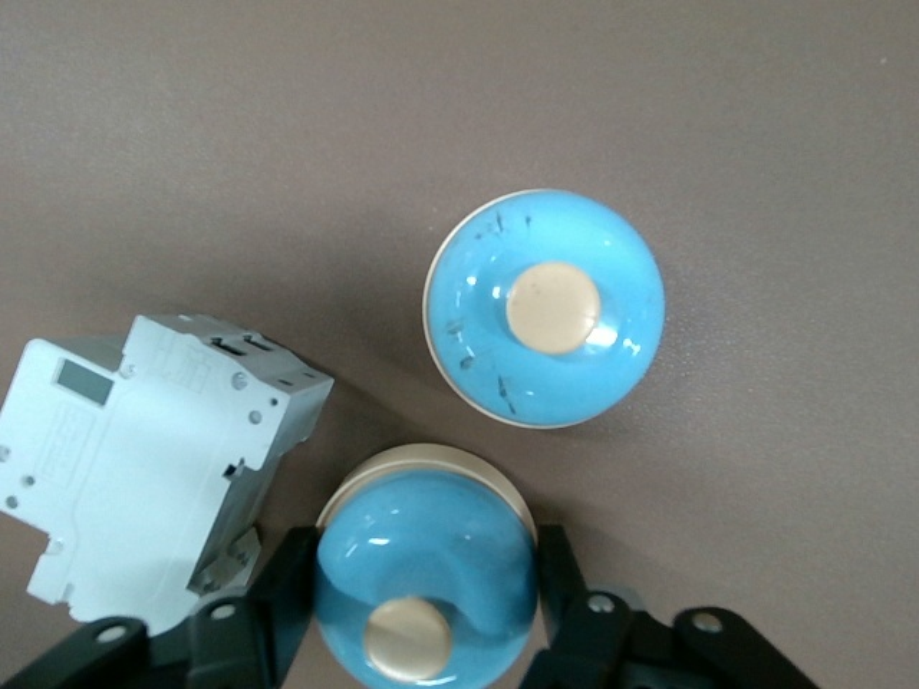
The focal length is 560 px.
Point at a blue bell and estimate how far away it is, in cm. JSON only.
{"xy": [425, 563], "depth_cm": 12.9}
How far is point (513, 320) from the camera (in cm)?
11.9
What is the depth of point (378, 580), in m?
0.13
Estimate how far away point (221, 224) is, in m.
0.17
